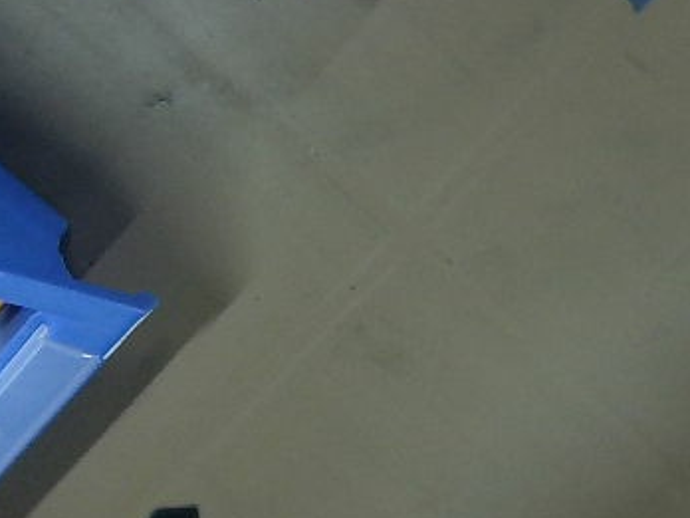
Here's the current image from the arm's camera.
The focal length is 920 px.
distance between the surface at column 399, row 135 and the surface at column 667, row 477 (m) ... 0.20
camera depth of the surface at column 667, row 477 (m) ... 0.42
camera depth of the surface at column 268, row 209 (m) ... 0.40
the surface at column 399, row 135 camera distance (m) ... 0.39
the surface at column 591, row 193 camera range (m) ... 0.38
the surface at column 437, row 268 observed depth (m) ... 0.40
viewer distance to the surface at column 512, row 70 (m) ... 0.37
